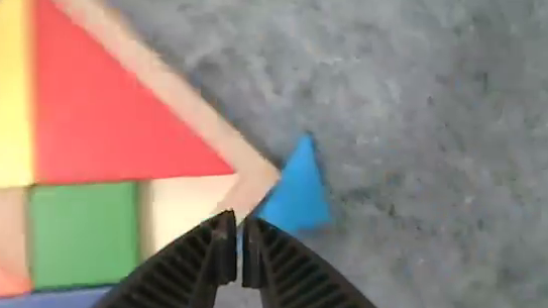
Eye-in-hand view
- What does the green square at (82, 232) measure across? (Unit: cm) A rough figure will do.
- 4 cm
